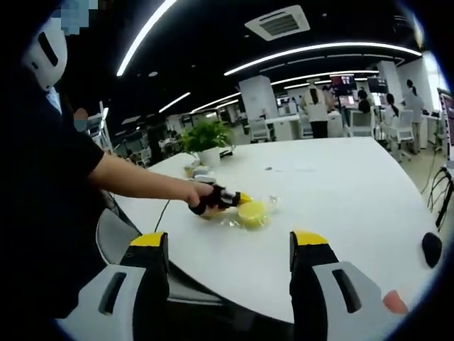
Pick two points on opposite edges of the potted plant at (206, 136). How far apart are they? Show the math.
Physical size ≈ 24.9 cm
Edge pixels: (197, 155), (214, 122)
Size in the image = sqrt((214 - 197)^2 + (155 - 122)^2) = 37 px
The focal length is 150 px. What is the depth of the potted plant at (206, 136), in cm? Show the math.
Distance = focal length * physical size / size in the image = 150 * 24.9 / 37 = 100.9 cm
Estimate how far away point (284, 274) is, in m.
0.22
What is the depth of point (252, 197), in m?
0.53
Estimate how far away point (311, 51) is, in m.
3.02
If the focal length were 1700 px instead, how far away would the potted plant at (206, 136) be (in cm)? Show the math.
Distance = focal length * physical size / size in the image = 1700 * 24.9 / 37 = 1144.1 cm
